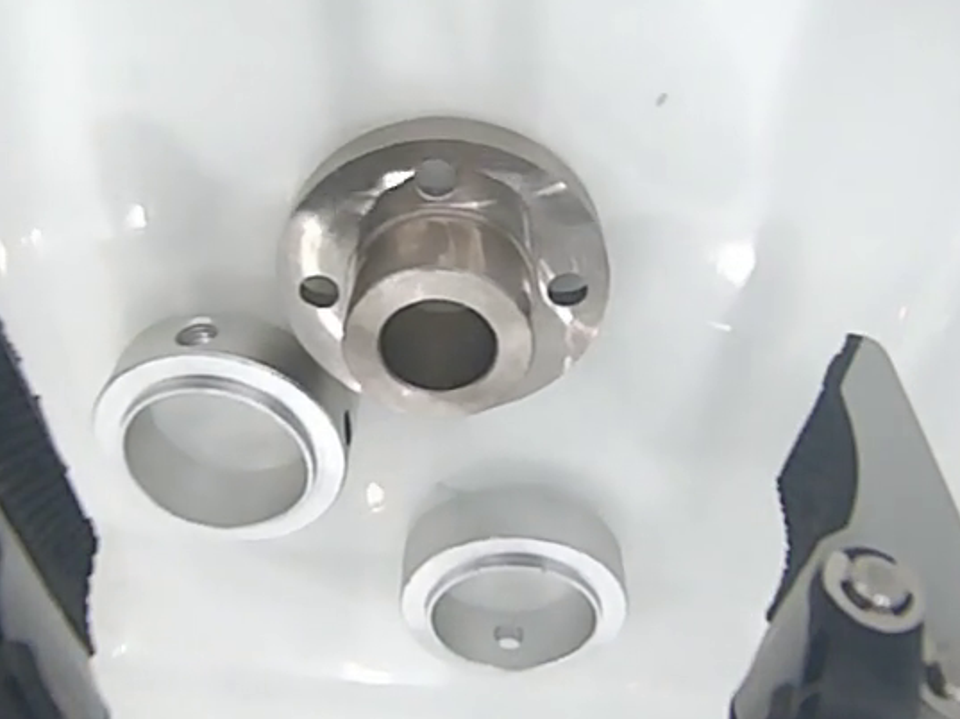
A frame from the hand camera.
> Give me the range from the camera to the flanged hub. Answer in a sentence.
I'd say 125 millimeters.
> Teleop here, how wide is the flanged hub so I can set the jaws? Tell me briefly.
Roughly 54 millimeters.
